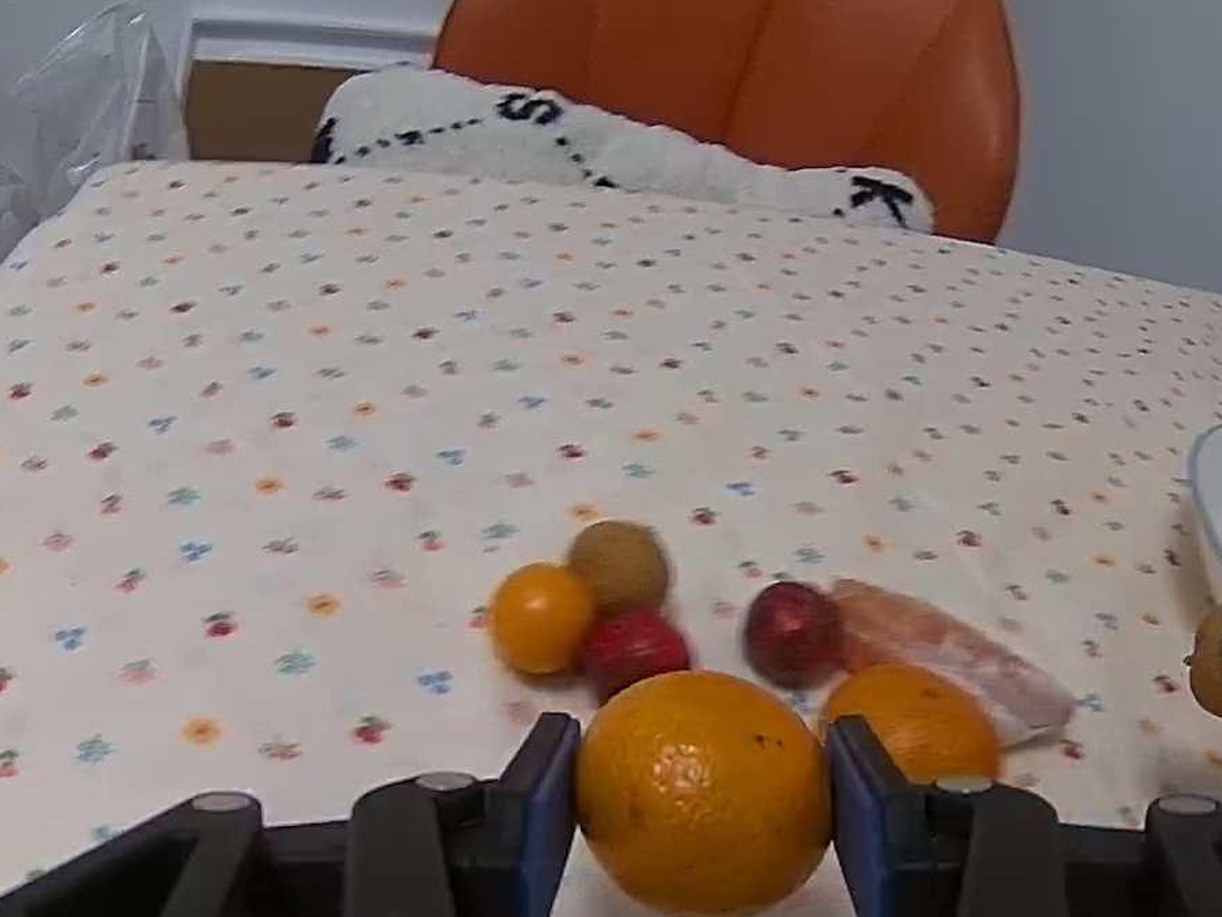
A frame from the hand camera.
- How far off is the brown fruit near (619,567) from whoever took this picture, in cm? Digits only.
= 24
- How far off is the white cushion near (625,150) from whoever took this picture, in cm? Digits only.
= 73
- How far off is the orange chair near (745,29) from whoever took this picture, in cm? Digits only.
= 80
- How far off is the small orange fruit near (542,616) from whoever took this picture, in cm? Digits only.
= 23
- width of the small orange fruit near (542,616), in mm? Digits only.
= 23
